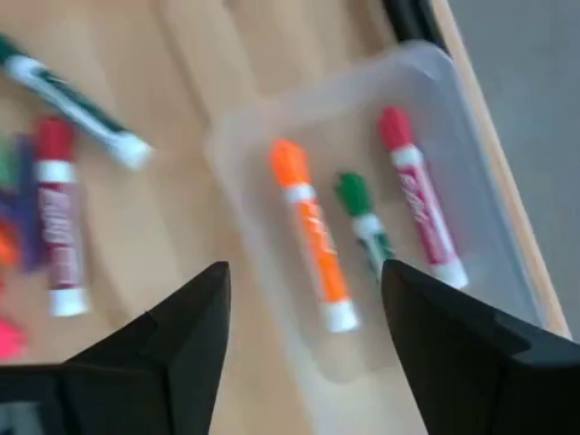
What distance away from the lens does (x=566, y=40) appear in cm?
110.2

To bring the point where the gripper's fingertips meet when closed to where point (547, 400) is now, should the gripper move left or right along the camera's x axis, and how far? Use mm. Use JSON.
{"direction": "right", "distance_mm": 28}

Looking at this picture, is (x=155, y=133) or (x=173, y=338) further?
(x=155, y=133)

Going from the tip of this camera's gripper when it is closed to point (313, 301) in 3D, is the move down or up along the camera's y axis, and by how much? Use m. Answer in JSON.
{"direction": "down", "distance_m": 0.036}

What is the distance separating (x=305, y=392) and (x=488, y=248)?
145mm

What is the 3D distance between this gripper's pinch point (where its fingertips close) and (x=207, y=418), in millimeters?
44

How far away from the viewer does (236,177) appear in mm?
249

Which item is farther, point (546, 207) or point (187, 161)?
point (546, 207)

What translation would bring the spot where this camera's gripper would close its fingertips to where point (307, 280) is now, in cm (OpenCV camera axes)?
(0.4, 2.2, 14.1)

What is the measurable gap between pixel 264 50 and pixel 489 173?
156 mm

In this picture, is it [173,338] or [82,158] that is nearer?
[173,338]

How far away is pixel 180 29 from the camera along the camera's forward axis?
0.801 feet

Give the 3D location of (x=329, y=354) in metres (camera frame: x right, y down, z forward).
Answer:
(0.025, 0.088, 0.253)

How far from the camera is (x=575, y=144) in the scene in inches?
44.08

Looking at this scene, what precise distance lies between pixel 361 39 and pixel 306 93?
5.1 cm

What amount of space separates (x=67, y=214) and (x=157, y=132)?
74mm

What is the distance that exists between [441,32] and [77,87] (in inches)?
9.05

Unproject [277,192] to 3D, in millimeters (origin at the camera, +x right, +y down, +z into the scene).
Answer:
(-8, -16, 250)

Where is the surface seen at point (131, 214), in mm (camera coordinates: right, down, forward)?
(-100, -2, 244)

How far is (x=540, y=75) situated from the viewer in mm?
1101

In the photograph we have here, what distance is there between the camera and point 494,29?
1.08 metres

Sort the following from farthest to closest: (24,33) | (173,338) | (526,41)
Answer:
1. (526,41)
2. (24,33)
3. (173,338)

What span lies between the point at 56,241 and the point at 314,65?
192 millimetres

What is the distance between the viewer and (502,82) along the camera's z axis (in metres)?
1.09

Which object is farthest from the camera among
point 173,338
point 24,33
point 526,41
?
point 526,41

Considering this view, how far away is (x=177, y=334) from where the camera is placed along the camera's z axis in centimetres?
6.6

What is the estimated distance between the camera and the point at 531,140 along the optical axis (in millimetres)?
1107
